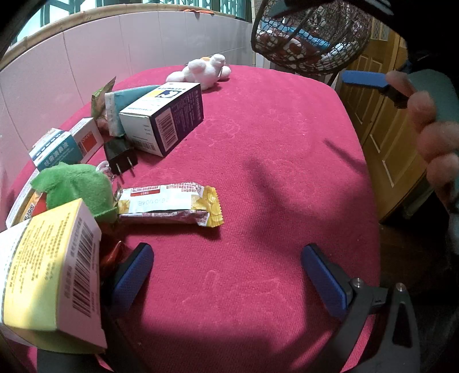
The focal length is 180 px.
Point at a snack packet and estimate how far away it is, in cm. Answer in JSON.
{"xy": [184, 202], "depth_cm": 10.0}
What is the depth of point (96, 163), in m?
0.162
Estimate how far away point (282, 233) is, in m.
0.113
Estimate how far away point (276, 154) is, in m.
0.160
